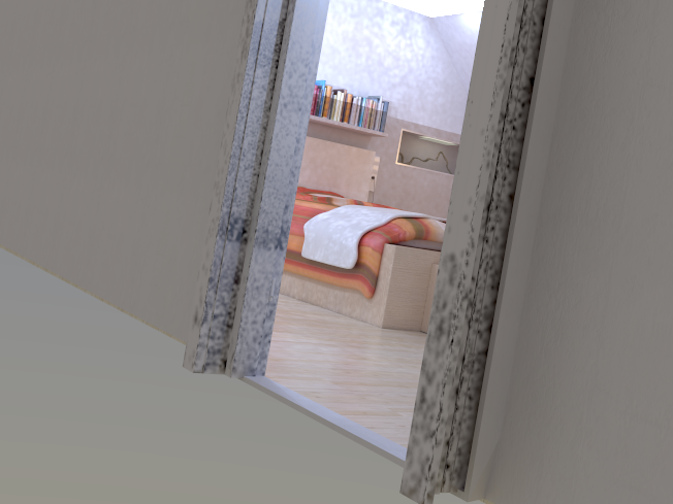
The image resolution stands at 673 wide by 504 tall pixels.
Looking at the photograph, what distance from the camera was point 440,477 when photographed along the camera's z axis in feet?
5.30

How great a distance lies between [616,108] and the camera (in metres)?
1.50

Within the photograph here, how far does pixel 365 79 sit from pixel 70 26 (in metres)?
3.34

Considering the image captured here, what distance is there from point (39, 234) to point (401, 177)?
386 centimetres

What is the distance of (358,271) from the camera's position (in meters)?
4.06

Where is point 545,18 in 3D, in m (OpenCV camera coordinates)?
(0.37, -0.42, 1.60)

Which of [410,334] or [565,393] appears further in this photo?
[410,334]

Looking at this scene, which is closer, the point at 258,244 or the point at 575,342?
the point at 575,342

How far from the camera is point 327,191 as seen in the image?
23.4 feet

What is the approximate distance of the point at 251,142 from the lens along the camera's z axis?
7.66ft

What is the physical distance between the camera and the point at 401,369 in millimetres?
2897

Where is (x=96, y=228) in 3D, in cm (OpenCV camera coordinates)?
(-93, -9, 364)

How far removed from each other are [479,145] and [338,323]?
239cm

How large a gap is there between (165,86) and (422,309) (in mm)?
1520

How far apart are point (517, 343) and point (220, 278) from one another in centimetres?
94

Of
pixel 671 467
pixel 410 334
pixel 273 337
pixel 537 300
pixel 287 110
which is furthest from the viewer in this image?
pixel 410 334

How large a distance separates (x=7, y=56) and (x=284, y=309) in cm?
252

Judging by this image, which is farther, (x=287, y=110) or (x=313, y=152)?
(x=313, y=152)

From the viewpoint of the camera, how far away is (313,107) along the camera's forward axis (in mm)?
6851

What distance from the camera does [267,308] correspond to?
94.4 inches

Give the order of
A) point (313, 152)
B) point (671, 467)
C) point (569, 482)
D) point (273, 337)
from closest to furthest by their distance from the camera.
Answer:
point (671, 467) → point (569, 482) → point (273, 337) → point (313, 152)

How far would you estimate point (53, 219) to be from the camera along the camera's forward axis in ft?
13.6

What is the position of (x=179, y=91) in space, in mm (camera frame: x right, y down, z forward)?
(-531, -545, 3115)
